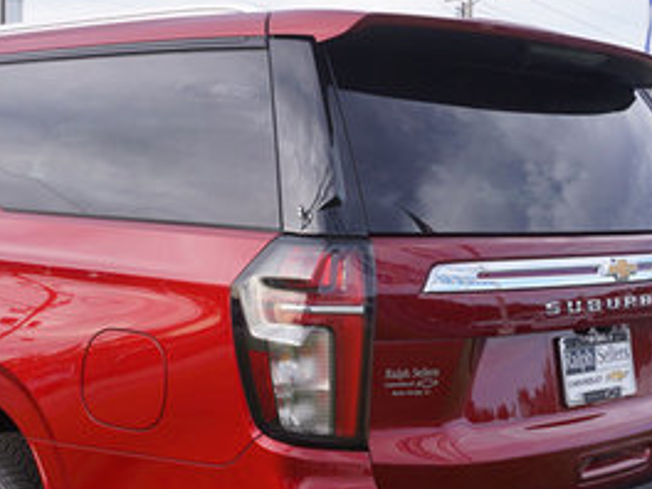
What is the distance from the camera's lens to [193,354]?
90.0 inches

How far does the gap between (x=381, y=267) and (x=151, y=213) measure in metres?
0.58

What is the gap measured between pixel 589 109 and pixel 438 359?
3.28 ft

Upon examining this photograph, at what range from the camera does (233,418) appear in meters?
2.23

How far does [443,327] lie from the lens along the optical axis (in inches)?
92.8

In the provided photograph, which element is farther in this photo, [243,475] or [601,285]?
[601,285]

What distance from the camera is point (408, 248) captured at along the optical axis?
2348mm

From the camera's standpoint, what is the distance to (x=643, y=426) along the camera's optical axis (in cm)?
283

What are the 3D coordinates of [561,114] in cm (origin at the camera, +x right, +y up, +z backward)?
(58, 32, -294)

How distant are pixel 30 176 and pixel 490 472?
137cm

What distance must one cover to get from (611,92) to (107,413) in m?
1.63

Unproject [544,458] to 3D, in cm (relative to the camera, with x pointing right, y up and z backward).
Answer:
(48, -47, -253)

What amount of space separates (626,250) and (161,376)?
3.91 feet

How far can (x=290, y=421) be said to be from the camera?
221 centimetres

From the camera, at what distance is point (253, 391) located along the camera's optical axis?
2.22 meters

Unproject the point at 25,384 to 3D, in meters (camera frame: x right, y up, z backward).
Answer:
(-0.70, -0.32, -2.57)

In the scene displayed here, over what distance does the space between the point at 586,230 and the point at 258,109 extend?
2.81 feet

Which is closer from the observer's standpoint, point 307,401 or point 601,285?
point 307,401

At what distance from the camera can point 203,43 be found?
103 inches

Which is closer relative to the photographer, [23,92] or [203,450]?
[203,450]

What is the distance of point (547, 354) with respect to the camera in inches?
101
